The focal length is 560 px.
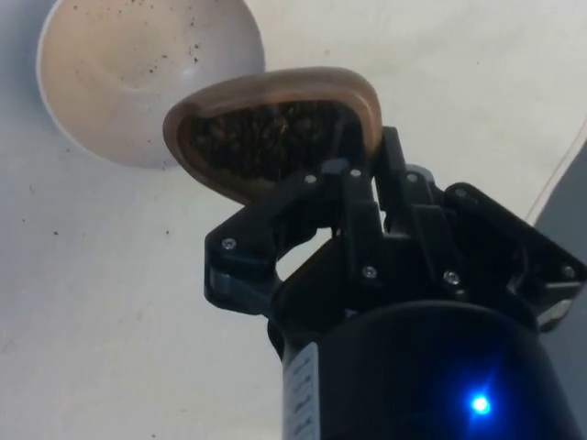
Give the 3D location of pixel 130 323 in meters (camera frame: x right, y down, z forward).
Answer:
(-0.141, 0.080, 0.479)

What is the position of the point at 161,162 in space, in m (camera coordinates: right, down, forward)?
(-0.081, -0.041, 0.338)

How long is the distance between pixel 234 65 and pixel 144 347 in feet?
0.919

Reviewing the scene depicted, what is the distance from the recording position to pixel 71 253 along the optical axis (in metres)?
0.415

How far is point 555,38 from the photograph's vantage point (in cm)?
44.7

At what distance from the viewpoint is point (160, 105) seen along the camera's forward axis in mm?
353

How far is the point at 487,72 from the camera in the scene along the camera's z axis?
44.4 cm

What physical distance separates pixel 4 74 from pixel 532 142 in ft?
1.394

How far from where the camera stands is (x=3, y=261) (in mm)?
400

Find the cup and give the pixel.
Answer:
[276, 128]

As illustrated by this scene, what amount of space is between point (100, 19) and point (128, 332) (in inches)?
10.60

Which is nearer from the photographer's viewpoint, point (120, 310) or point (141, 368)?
point (120, 310)

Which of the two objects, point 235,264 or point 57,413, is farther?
point 57,413

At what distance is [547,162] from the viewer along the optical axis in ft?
1.748

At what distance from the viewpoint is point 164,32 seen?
13.11 inches

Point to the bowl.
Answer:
(148, 77)

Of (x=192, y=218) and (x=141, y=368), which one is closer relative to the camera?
(x=192, y=218)

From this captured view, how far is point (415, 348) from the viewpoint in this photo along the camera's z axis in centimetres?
11.2

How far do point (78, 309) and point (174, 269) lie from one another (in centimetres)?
8.1
